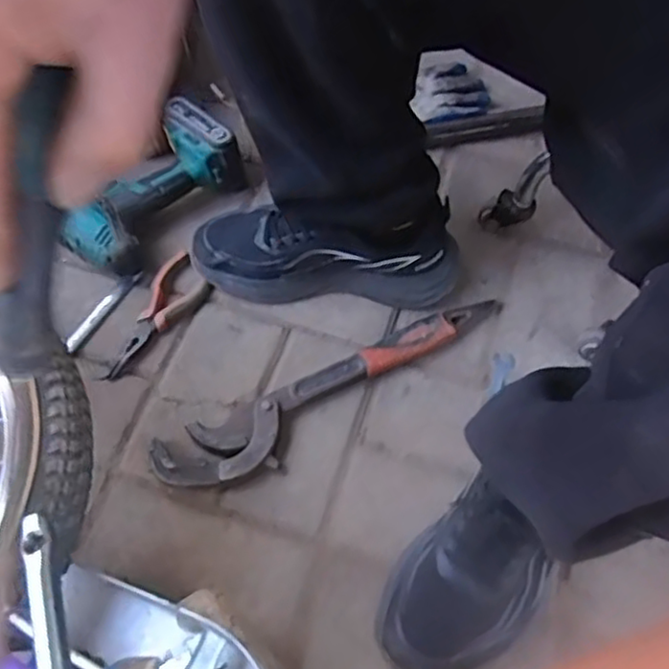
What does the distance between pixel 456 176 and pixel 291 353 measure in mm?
299

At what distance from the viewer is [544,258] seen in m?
0.748

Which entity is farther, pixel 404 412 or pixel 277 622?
pixel 404 412

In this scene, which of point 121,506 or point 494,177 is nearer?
point 121,506

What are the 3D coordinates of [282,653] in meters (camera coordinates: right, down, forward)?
(-0.041, 0.250, 0.532)

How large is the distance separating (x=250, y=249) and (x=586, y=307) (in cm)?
34.9

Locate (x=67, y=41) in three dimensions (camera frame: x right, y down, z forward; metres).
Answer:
(-0.073, -0.080, 0.186)

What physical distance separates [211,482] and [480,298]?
1.076ft

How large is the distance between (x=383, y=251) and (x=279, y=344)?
0.145 metres

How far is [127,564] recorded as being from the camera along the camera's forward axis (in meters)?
0.562

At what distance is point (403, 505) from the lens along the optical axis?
593mm

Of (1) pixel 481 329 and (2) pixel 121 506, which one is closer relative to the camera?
(2) pixel 121 506

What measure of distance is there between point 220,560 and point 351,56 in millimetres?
417

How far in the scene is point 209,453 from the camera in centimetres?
59.7

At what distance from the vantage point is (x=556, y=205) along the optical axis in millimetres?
764

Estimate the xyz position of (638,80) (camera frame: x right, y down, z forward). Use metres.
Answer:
(0.184, -0.153, 0.410)

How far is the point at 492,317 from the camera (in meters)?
0.697

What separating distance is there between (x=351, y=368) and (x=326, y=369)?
2.4cm

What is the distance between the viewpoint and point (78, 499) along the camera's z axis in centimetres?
43.7

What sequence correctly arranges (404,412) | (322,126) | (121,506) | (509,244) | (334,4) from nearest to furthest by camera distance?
(334,4)
(322,126)
(121,506)
(404,412)
(509,244)

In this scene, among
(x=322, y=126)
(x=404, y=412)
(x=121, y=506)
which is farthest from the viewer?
(x=404, y=412)

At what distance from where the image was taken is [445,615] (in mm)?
496

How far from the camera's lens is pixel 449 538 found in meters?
0.513
